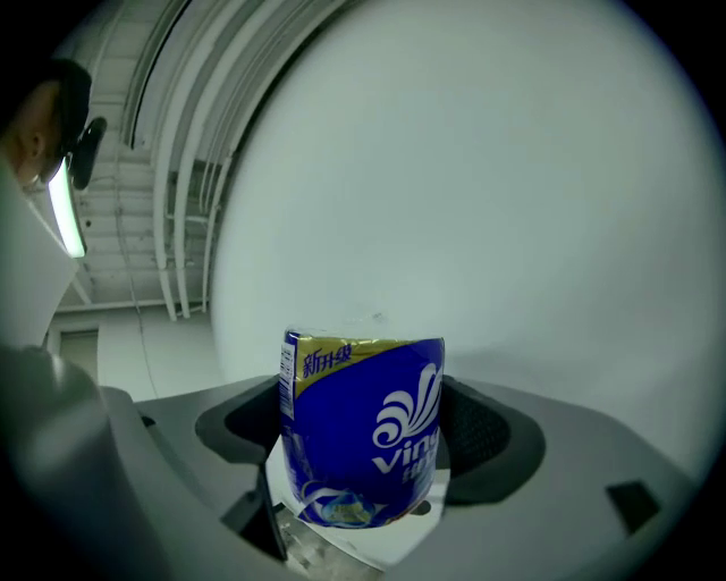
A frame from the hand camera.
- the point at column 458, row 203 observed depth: 0.144 m
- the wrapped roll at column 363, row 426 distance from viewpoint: 0.067 m
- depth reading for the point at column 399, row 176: 0.181 m
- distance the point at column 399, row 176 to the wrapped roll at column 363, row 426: 0.235 m
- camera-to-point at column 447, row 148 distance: 0.141 m
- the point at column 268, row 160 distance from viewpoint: 0.461 m
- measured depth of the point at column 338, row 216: 0.248 m
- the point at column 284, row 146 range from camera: 0.385 m
